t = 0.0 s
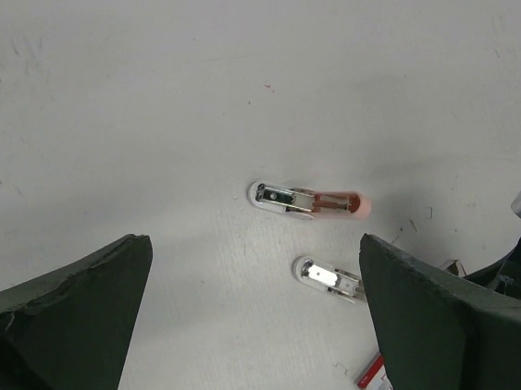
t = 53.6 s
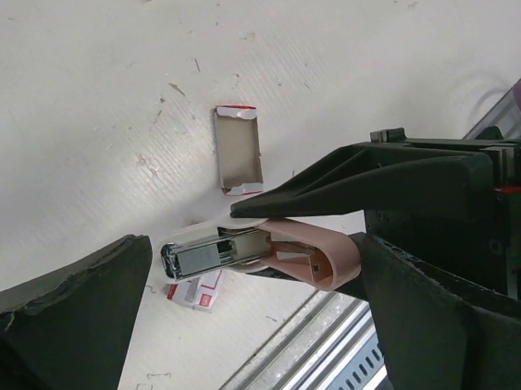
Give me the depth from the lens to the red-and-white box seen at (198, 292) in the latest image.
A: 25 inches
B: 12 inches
B

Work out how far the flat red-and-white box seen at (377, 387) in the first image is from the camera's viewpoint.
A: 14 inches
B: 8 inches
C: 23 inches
A

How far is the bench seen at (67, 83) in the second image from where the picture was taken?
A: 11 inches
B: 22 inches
A

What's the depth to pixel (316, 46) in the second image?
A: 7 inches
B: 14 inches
B

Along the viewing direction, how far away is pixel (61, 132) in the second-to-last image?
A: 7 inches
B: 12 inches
B

